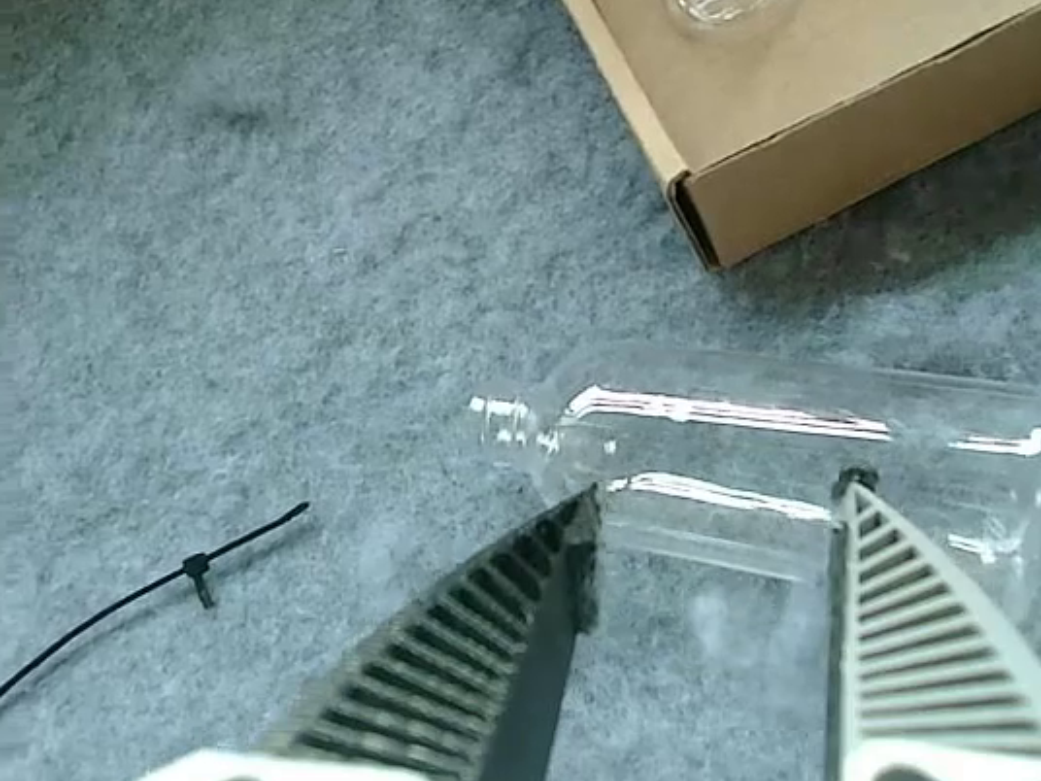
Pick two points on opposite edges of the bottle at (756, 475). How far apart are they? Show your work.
Actual span ≈ 4.6 cm
Endpoints: (741, 569), (775, 360)
Span in pixels = √((775 − 741)² + (569 − 360)²) = 212 px
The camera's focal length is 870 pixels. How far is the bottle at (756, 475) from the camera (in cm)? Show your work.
Distance from the camera = focal length × actual span ÷ span in pixels = 870 × 4.6 ÷ 212 = 18.9 cm
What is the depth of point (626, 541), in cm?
19.4
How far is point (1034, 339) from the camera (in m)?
0.180
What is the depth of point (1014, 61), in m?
0.168
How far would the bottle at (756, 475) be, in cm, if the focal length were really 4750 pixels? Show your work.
Distance from the camera = focal length × actual span ÷ span in pixels = 4750 × 4.6 ÷ 212 = 103.1 cm
